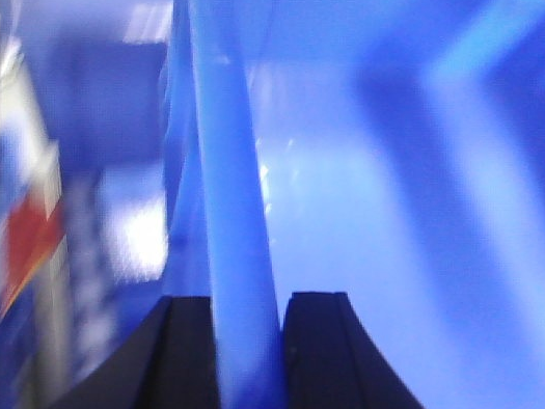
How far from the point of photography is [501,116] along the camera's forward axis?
39.7cm

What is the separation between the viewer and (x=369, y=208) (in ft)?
1.08

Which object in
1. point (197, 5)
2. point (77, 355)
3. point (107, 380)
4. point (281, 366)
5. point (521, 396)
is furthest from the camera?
point (77, 355)

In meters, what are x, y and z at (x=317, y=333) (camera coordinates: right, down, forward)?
(0.008, 0.024, 0.097)

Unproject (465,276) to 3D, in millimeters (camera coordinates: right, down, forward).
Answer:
(118, 44, 326)

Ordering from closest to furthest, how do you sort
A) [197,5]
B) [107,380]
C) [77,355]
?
[107,380] → [197,5] → [77,355]

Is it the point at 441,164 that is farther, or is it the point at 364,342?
the point at 441,164

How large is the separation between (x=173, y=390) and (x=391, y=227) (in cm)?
25.7

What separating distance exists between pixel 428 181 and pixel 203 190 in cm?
23.0

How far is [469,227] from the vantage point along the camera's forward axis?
13.38 inches

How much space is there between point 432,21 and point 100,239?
327 mm

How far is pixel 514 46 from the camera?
0.39 meters

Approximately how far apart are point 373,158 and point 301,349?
269 millimetres

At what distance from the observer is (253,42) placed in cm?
33.6

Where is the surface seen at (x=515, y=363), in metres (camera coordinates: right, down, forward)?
(0.140, 0.092, 0.313)

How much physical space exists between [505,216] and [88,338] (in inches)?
12.55

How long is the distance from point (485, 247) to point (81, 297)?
0.31 meters

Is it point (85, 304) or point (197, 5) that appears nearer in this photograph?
point (197, 5)

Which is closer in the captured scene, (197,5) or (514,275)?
(197,5)

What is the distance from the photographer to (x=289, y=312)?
105 millimetres

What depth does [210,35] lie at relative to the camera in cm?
20.0

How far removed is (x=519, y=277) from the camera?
336 millimetres

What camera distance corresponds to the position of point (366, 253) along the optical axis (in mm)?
319
